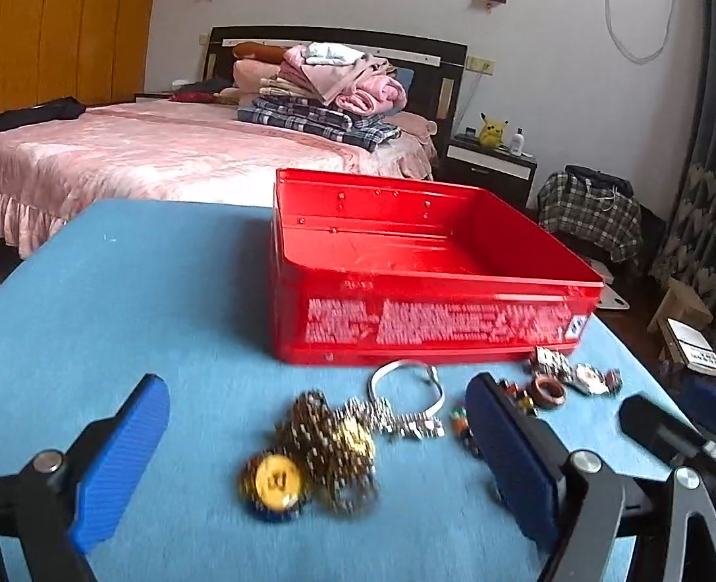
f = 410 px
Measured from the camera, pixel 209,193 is 704 mm away.
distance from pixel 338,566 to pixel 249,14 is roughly 3261 mm
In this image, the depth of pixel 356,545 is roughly 149 mm.
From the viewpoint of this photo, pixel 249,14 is 2440 mm away.
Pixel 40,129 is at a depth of 1061 mm.
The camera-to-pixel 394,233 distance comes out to 463 mm.
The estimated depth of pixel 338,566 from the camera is 139 mm.
